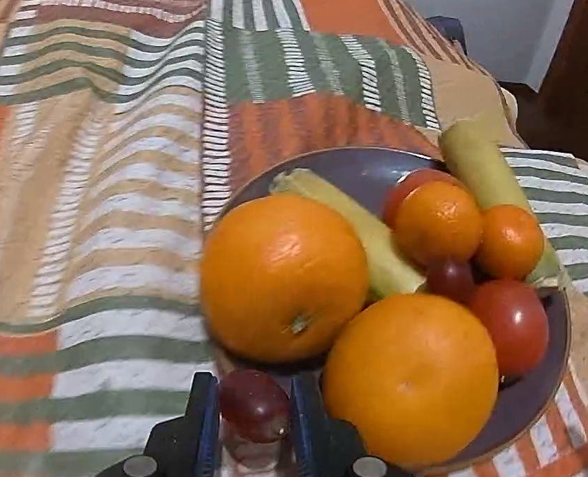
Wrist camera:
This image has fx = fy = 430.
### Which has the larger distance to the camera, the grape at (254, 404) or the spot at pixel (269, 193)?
Looks like the spot at pixel (269, 193).

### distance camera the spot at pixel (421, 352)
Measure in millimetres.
The depth is 130 mm.

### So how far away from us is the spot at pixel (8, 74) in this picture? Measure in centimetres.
Approximately 27.9 cm.

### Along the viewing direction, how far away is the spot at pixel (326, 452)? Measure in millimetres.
It's roughly 82 mm from the lens.

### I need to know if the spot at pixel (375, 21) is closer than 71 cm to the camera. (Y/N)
Y

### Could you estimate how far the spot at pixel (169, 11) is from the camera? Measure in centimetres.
I'd say 38.0 cm.

